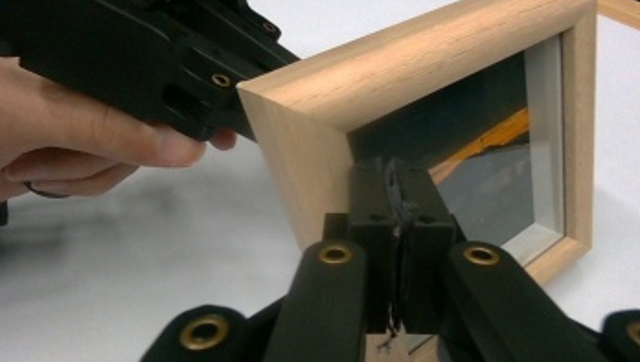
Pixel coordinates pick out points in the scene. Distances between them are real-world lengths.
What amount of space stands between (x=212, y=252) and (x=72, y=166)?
0.08 m

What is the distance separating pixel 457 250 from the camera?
0.07m

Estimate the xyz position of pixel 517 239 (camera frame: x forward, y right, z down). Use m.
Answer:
(0.161, 0.082, 0.024)

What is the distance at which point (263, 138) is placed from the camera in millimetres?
88

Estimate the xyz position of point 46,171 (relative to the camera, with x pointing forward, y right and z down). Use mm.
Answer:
(158, -103, -4)

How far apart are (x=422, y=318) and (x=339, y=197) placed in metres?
0.03

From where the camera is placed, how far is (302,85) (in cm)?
8.2

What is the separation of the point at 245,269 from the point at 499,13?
0.15 metres

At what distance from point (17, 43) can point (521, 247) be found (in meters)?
0.18

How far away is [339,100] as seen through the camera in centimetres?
8.3

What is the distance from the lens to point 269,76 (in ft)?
0.30

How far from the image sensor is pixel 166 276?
20.1 centimetres

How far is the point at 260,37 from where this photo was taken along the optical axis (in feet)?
0.49

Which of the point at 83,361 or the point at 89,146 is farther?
the point at 83,361

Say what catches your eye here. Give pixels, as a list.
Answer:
- glass (497, 175)

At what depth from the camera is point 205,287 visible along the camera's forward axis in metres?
0.20

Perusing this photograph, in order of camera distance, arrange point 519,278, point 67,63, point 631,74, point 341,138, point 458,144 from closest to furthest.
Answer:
1. point 519,278
2. point 341,138
3. point 67,63
4. point 458,144
5. point 631,74

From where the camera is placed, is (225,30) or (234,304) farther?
(234,304)
